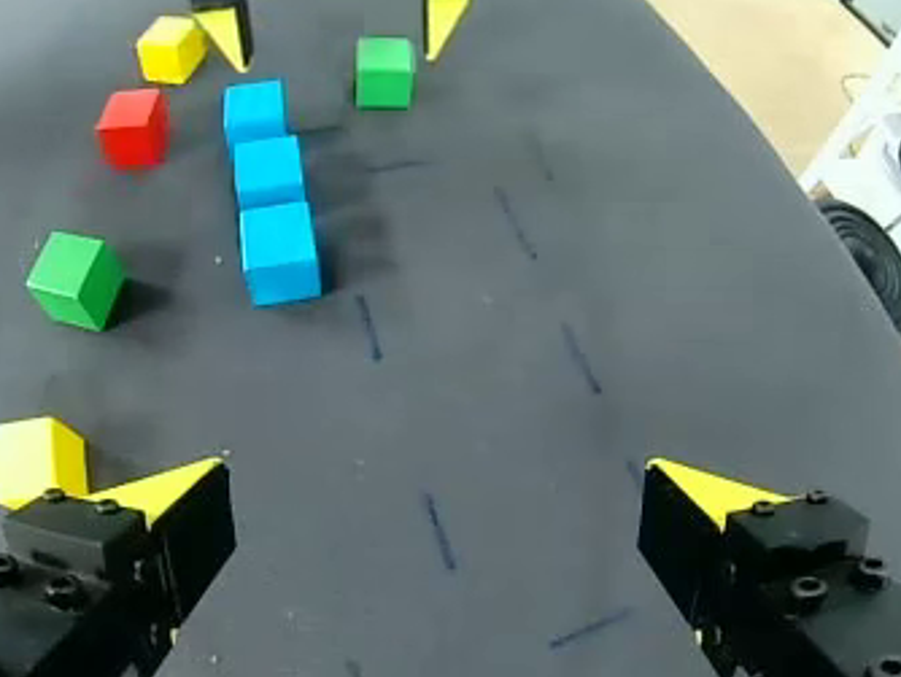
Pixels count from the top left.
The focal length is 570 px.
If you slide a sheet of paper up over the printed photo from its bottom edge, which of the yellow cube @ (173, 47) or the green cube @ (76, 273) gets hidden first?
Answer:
the green cube
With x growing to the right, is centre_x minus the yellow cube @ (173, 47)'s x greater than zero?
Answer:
yes
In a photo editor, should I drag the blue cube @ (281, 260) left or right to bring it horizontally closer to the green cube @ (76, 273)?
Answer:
left
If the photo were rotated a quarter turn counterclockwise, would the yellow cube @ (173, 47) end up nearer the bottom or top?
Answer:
bottom
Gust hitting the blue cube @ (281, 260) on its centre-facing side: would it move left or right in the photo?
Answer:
left
